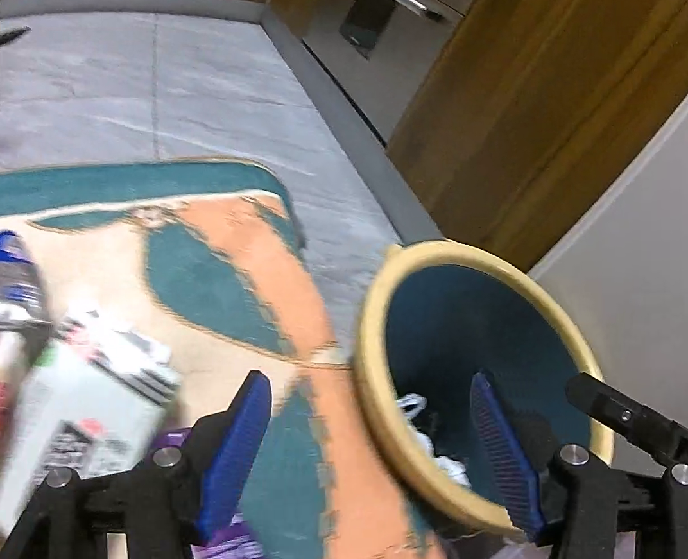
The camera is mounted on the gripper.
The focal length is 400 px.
the spot at (x=87, y=343) depth (from camera): 17.1 cm
the spot at (x=616, y=485) or the patterned rug at pixel (x=248, y=261) farther away: the patterned rug at pixel (x=248, y=261)
the spot at (x=298, y=11) camera distance: 106.7 cm
extra depth of the grey tiled floor at pixel (x=152, y=88) over the spot at (x=359, y=532): 61.2 cm
further back: the white carton at pixel (x=75, y=421) or the spot at (x=182, y=168): the spot at (x=182, y=168)
the spot at (x=418, y=111) camera distance: 68.4 cm
